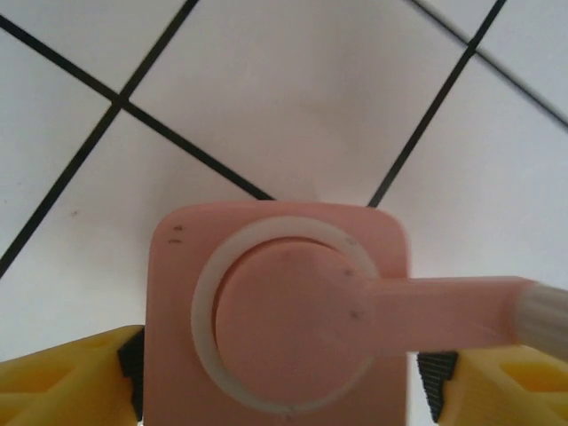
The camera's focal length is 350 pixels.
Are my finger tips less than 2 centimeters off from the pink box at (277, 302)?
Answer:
nope
